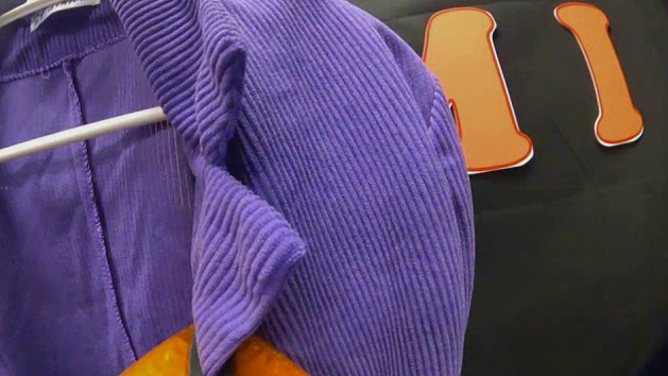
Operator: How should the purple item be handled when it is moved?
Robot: Grip a fold of the fabric gently and lift slowly so that the cloth is neither snagged nor stretched.
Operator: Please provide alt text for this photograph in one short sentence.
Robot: A purple ribbed garment hangs in front of a black surface decorated with orange cut-out shapes.
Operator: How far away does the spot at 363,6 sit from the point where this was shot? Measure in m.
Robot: About 0.581 metres.
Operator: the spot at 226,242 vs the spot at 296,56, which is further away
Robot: The spot at 296,56.
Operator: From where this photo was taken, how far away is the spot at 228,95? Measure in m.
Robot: About 0.100 metres.
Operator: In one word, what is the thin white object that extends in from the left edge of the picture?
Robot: Hanger
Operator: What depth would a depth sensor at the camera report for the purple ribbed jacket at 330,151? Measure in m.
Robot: About 0.134 metres.
